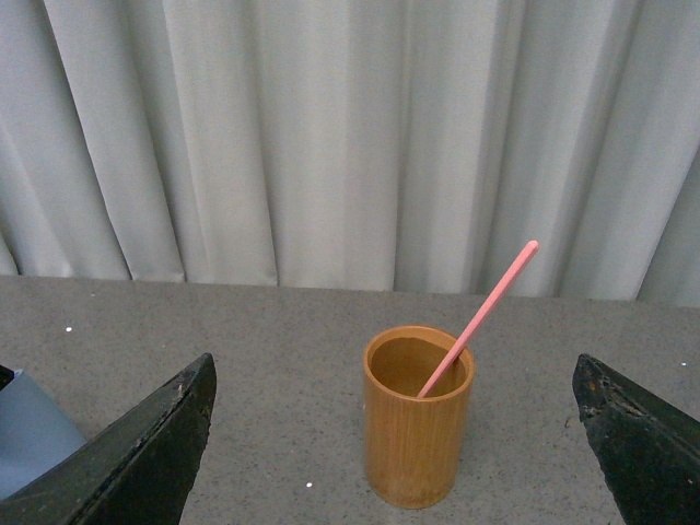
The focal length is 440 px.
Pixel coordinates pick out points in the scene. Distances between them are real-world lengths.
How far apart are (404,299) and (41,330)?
48.2 cm

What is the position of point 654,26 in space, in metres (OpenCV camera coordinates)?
(0.344, -0.273, 0.488)

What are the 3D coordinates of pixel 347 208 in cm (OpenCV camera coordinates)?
(-0.4, -7.8, 57.0)

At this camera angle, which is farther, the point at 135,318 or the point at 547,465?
the point at 135,318

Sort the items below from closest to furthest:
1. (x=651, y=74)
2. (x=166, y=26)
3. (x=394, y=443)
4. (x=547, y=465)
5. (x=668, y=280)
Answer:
1. (x=394, y=443)
2. (x=547, y=465)
3. (x=166, y=26)
4. (x=651, y=74)
5. (x=668, y=280)

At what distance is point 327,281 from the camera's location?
64.6 centimetres

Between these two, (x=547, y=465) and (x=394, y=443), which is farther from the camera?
(x=547, y=465)

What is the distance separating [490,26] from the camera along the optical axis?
18.37 inches

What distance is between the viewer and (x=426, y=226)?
622mm

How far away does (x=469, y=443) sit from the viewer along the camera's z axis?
412mm

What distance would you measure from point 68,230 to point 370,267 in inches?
17.22

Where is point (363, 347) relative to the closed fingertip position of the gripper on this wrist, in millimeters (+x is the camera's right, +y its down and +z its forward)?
(8, 74, 431)

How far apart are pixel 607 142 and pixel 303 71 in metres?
0.404

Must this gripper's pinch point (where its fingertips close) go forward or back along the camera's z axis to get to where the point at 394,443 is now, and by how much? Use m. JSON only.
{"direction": "forward", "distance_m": 0.221}

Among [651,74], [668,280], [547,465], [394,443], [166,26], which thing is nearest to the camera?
[394,443]

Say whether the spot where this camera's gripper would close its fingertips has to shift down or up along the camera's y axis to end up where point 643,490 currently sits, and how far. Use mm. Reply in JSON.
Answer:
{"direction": "down", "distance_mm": 18}

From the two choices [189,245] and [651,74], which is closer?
[651,74]

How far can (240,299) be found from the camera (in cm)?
61.6

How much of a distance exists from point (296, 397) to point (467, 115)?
0.379 meters

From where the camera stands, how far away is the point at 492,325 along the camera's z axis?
571 millimetres

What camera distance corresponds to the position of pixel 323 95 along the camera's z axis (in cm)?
51.3

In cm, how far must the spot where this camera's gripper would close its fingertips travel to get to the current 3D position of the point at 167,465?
4.8

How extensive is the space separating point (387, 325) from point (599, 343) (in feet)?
0.867

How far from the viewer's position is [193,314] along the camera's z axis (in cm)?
58.6

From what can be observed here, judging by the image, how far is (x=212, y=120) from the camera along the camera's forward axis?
515 mm

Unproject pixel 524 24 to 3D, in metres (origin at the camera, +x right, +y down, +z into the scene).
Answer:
(0.199, -0.279, 0.494)

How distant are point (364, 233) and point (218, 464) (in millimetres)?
332
